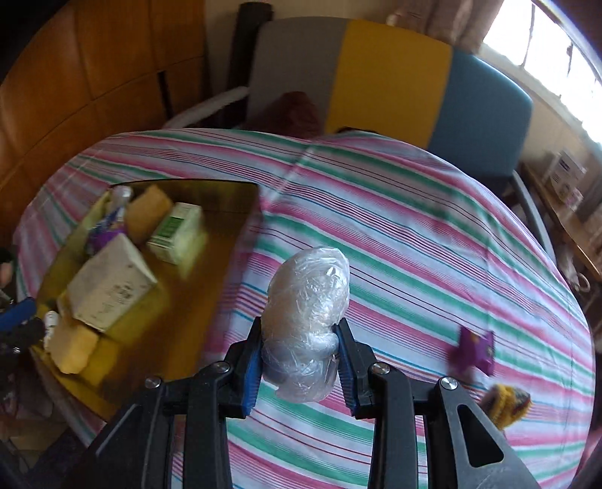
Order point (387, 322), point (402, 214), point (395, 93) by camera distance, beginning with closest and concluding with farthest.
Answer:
1. point (387, 322)
2. point (402, 214)
3. point (395, 93)

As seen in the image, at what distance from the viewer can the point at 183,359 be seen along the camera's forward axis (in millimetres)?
188

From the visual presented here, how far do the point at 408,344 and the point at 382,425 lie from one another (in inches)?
7.42

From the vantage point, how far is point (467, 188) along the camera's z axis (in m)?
0.296

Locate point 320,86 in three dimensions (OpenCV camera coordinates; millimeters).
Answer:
(78, -656, 674)

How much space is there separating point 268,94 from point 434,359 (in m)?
1.020

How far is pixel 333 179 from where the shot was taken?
1.141 ft

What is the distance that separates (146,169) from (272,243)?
0.348 metres

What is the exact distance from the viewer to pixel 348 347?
91mm

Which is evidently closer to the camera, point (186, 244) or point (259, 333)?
point (259, 333)

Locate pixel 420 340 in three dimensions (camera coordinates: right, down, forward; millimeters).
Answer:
(131, 85, 216)

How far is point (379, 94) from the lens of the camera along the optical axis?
24.06 inches

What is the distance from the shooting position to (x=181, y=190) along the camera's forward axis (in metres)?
0.274

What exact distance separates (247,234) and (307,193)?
142 millimetres

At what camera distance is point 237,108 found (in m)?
0.872

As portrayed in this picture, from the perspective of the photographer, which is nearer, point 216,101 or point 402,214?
point 402,214

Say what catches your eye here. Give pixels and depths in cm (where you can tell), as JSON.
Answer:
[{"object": "clear plastic-wrapped ball", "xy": [309, 301]}, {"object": "tray", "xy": [226, 211], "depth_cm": 28.9}, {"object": "purple packet", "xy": [474, 348], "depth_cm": 18.3}]

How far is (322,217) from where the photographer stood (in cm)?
29.8
